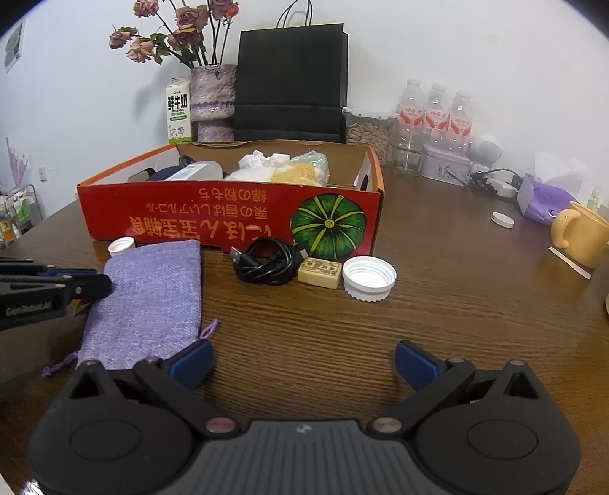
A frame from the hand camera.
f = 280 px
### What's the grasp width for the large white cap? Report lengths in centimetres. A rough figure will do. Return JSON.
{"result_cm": 4}

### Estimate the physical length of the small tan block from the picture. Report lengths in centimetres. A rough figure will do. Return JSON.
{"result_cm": 3}

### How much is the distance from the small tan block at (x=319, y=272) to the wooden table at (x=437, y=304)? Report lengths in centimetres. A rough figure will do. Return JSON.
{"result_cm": 10}

